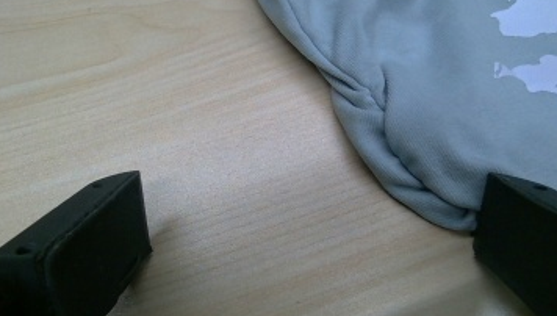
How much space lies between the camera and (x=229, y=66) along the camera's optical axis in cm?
12.6

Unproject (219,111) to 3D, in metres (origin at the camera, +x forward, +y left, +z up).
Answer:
(0.117, 0.020, 0.016)

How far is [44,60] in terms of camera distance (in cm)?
12.9

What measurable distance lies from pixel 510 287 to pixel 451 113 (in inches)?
2.04

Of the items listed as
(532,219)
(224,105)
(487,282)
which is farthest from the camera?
(224,105)

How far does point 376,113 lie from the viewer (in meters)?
0.11

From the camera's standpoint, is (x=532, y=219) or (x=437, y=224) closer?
(x=532, y=219)

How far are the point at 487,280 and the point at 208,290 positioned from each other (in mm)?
76

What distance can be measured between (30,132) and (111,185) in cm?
6.0

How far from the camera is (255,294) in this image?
89mm

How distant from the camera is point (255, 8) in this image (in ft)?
0.46

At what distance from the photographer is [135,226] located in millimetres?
79

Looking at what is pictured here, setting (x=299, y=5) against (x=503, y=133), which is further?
(x=299, y=5)

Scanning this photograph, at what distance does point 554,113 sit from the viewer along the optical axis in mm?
109

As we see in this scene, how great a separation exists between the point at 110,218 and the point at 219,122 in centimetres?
5.2

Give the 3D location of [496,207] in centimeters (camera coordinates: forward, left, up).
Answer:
(7.8, -5.0, -1.1)

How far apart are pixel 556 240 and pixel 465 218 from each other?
1.23 inches

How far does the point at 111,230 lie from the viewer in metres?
0.07

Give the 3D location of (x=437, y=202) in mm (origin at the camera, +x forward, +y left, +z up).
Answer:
(97, -46, -13)

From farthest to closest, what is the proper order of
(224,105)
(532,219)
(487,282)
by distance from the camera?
(224,105) → (487,282) → (532,219)

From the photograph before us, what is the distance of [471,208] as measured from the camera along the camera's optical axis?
87 mm

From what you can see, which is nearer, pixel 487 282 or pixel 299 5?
pixel 487 282

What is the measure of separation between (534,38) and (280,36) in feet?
0.31
